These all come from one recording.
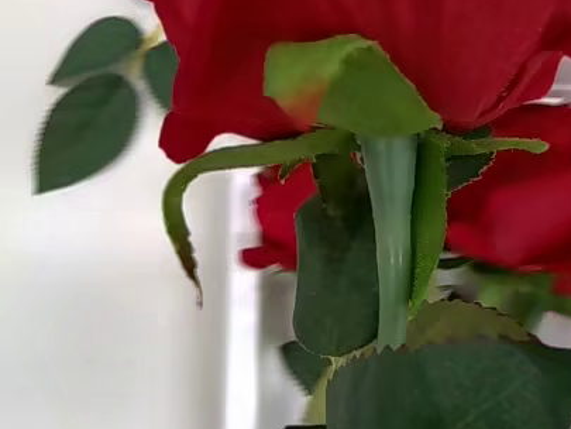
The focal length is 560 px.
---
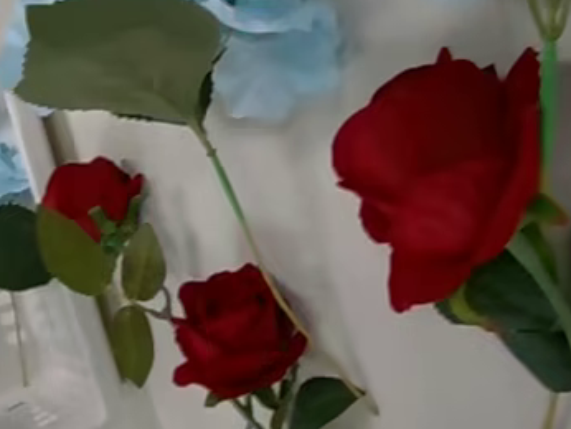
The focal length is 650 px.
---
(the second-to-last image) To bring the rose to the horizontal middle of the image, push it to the left.
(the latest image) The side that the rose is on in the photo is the right.
